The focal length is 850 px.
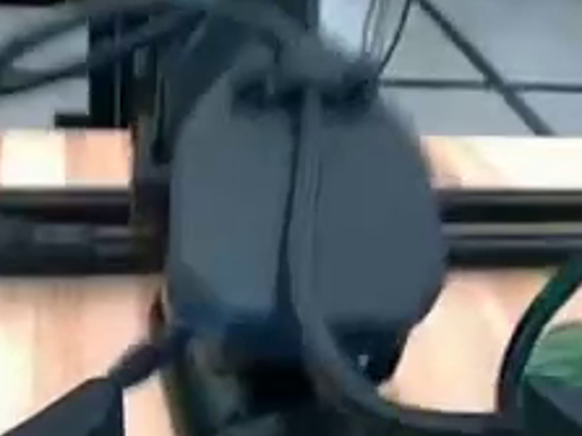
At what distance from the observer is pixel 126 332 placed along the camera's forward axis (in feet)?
1.582

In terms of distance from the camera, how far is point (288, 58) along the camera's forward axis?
0.708 feet

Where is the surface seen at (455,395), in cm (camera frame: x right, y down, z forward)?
(9.2, 10.1, 47.7)

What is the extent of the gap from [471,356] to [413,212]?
1.064ft

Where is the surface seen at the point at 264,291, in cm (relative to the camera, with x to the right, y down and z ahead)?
(-0.6, 1.7, 18.8)

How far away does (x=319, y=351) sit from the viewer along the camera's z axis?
0.587 feet

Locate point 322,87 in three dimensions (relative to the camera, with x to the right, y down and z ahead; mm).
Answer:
(7, -32, 212)

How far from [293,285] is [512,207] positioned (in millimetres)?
449

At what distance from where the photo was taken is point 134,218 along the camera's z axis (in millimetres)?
551

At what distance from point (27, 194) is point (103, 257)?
2.93 inches

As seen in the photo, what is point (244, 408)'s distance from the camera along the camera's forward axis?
0.219 metres

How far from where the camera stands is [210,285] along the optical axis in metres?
0.187

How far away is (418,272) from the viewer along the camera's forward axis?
197 millimetres

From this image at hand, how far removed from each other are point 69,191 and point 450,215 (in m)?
0.261

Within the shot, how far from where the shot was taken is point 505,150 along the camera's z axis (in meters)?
0.716

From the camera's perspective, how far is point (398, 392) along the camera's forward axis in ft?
1.552
